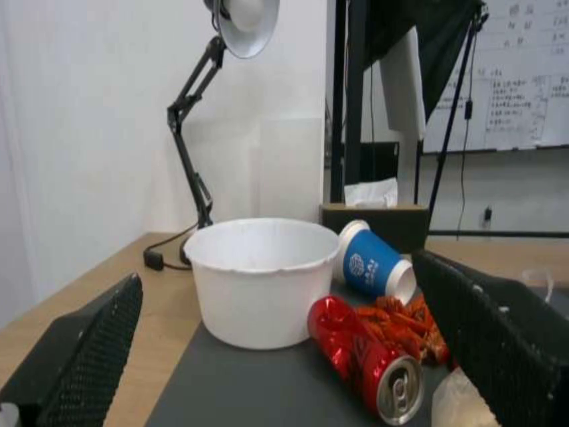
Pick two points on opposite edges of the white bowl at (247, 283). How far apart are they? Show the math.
Real span ≈ 17.4 cm
Edge pixels: (195, 283), (329, 283)
Span in pixels = 329 − 195 = 134 px
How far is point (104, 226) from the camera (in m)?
0.971
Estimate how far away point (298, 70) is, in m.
0.784
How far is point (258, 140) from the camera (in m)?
0.833
